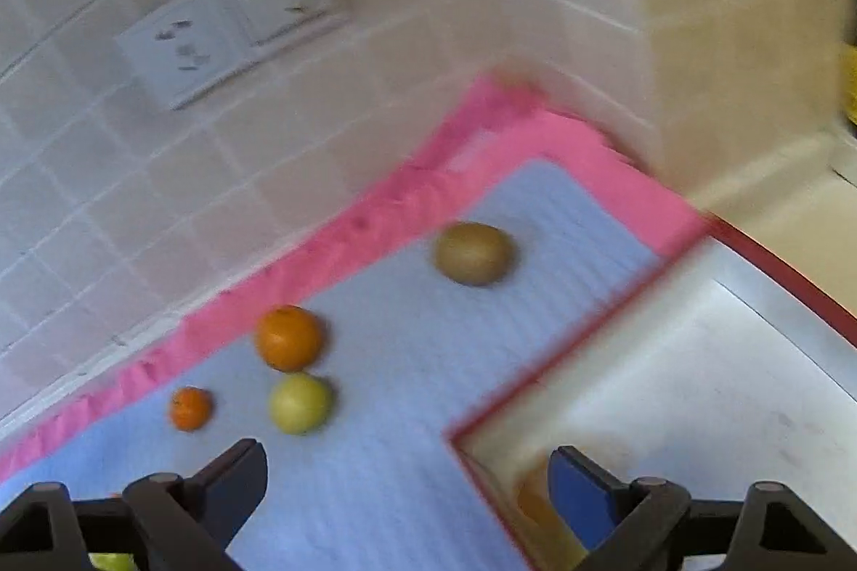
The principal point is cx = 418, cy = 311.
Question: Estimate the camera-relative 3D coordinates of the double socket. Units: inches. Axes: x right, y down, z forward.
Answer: (-5.7, -9.5, 14.9)

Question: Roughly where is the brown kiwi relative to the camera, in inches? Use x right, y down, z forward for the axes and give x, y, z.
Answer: (1.9, -2.0, 16.6)

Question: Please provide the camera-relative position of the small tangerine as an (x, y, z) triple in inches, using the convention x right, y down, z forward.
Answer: (-7.7, 3.2, 17.6)

